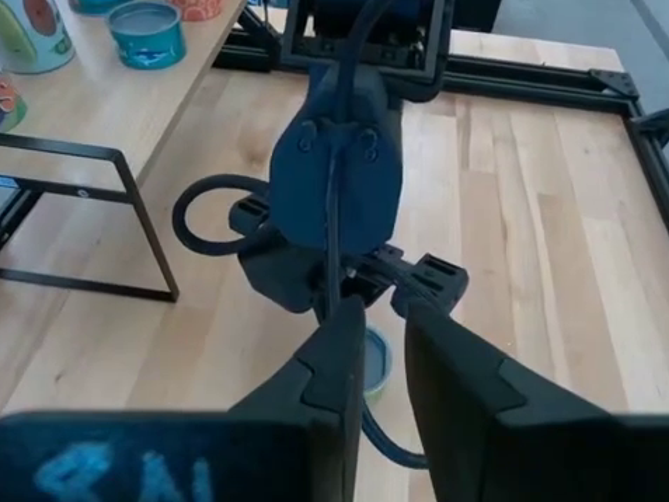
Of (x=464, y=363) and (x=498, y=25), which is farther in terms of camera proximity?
(x=498, y=25)

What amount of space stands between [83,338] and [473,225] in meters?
0.41

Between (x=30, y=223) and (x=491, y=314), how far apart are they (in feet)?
1.60

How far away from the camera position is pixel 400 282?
287 millimetres

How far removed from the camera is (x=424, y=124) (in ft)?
2.03

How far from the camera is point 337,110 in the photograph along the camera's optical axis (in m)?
0.19

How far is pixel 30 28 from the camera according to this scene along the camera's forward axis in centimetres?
36.9

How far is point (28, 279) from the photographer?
44.1cm

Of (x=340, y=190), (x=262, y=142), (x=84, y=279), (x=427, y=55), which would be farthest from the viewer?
(x=262, y=142)

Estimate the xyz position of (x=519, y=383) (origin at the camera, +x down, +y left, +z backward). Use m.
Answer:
(0.019, -0.027, -0.066)

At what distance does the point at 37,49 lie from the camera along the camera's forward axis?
38.2 centimetres

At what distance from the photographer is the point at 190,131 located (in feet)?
1.92

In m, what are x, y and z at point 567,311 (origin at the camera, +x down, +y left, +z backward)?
(0.061, -0.232, -0.448)

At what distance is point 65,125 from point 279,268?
0.23 meters

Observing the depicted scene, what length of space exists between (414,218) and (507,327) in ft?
0.51

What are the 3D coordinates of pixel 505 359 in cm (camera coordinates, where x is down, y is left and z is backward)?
(1.8, -2.8, -7.4)

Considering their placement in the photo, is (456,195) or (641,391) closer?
(641,391)

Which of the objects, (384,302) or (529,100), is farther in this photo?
(529,100)

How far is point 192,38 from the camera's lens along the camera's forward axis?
0.45 metres

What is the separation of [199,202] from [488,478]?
48.9 cm

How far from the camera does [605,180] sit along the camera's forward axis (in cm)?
56.8

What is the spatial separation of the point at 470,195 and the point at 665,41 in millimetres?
2994

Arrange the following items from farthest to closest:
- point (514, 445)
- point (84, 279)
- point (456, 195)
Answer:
point (456, 195) → point (84, 279) → point (514, 445)
